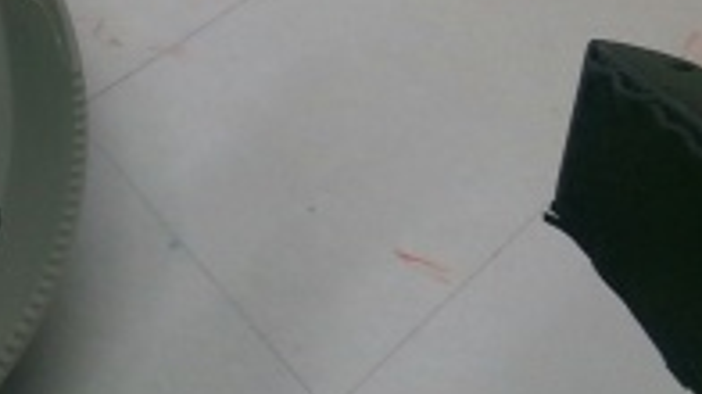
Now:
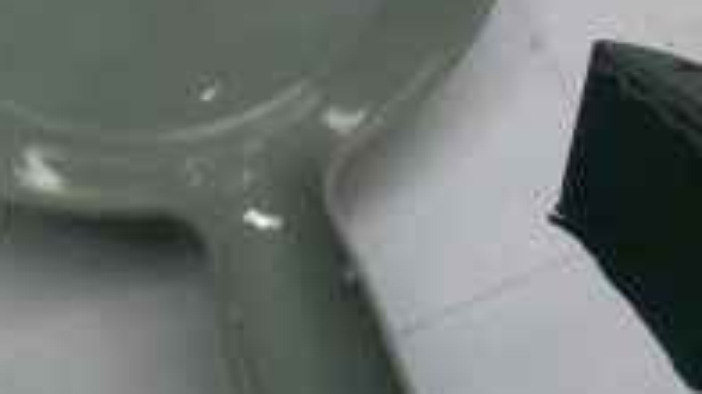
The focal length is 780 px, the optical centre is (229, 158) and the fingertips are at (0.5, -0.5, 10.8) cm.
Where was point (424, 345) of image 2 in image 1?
out of view
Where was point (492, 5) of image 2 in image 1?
[74, 226]
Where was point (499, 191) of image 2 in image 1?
out of view
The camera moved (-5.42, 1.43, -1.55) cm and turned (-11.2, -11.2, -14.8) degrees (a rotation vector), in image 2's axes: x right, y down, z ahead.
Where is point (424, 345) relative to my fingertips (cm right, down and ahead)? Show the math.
Same point in image 1: out of view, so can't triangulate
Depth ≈ 17.3 cm
Right of the camera = (x − centre x) × depth / focal length = (424 − 229) × 17.3 / 780 = 4.3 cm
Down from the camera = (y − centre y) × depth / focal length = (345 − 158) × 17.3 / 780 = 4.1 cm
From the fingertips = (right, down, depth) − fingertips = (4.3, 4.1, 17.3) − (0.5, -0.5, 10.8) = (3.8, 4.6, 6.5) cm
Would the fingertips close on that exact spot? no
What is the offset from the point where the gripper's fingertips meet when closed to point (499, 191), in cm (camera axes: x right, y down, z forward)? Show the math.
Same point in image 1: out of view, so can't triangulate
Depth ≈ 18.3 cm
Right of the camera = (x − centre x) × depth / focal length = (499 − 229) × 18.3 / 780 = 6.3 cm
Down from the camera = (y − centre y) × depth / focal length = (191 − 158) × 18.3 / 780 = 0.8 cm
From the fingertips = (right, down, depth) − fingertips = (6.3, 0.8, 18.3) − (0.5, -0.5, 10.8) = (5.8, 1.3, 7.5) cm
Would the fingertips close on that exact spot? no
